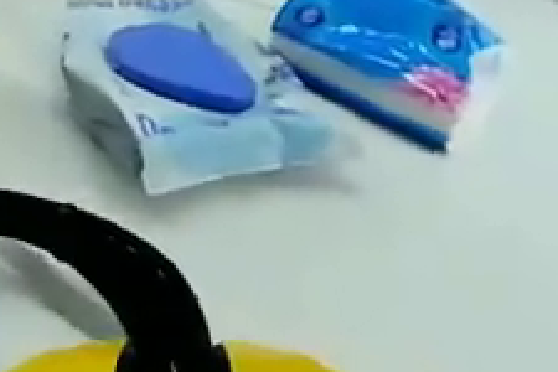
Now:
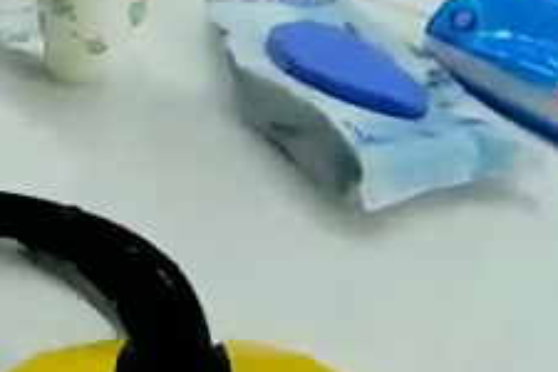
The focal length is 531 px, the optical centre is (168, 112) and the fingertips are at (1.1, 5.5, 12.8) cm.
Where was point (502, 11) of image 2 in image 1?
[350, 6]
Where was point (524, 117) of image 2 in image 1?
[366, 109]
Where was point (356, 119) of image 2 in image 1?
[159, 112]
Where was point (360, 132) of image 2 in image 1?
[154, 124]
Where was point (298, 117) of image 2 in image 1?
[107, 112]
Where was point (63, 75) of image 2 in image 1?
out of view
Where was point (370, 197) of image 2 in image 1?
[154, 182]
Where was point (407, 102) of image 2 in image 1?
[233, 97]
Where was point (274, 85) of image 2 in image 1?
[90, 84]
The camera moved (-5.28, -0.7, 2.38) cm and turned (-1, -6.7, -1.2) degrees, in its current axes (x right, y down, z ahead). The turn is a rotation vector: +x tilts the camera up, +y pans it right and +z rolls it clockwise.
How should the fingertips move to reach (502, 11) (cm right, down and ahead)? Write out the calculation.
In image 1: (350, 6)
Lens distortion: too large to triangulate
Estimated depth: about 27.2 cm
Right of the camera: about 20.3 cm
Down from the camera: about -6.2 cm
Offset = (right, down, depth) - fingertips = (20.3, -6.2, 27.2) - (1.1, 5.5, 12.8) = (19.2, -11.7, 14.4) cm
Is that point where the fingertips would close? no
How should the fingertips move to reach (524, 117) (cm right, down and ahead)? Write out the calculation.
In image 1: (366, 109)
Lens distortion: too large to triangulate
Estimated depth: about 25.1 cm
Right of the camera: about 20.1 cm
Down from the camera: about 0.3 cm
Offset = (right, down, depth) - fingertips = (20.1, 0.3, 25.1) - (1.1, 5.5, 12.8) = (19.0, -5.2, 12.3) cm
Is that point where the fingertips would close? no
